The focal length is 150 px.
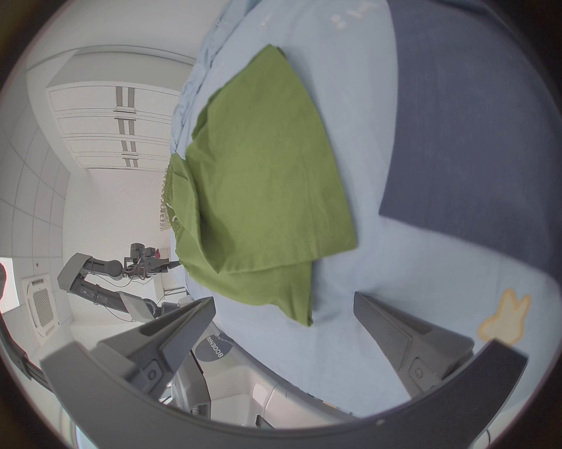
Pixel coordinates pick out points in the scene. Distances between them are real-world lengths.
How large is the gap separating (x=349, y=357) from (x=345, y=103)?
168mm

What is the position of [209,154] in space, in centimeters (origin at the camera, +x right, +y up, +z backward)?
(-9.8, 9.7, -18.6)

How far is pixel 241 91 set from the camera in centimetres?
12.8

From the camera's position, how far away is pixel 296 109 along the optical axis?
0.10 meters

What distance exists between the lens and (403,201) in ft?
0.19

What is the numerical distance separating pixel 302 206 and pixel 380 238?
0.165 feet

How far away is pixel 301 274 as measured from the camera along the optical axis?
0.10 metres

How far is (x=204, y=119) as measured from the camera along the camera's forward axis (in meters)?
0.19

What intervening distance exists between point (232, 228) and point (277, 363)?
0.16 metres

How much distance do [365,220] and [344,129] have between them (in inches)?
2.20

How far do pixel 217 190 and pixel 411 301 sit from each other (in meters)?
0.20

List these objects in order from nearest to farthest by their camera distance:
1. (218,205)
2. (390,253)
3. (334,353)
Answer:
(390,253), (334,353), (218,205)

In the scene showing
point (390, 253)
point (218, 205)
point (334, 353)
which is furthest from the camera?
point (218, 205)

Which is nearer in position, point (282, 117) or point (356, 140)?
point (356, 140)

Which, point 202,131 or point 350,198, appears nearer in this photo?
point 350,198

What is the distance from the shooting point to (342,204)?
8.4cm

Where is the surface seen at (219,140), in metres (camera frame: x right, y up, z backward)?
(-0.075, 0.104, -0.165)

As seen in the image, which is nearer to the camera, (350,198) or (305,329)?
(350,198)

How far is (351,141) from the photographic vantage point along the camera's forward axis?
3.02 inches

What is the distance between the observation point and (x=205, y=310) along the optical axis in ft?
0.25

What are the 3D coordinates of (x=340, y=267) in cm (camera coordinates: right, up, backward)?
(3.6, -2.6, -8.5)

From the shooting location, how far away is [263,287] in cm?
12.3

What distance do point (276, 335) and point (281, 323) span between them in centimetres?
2.2
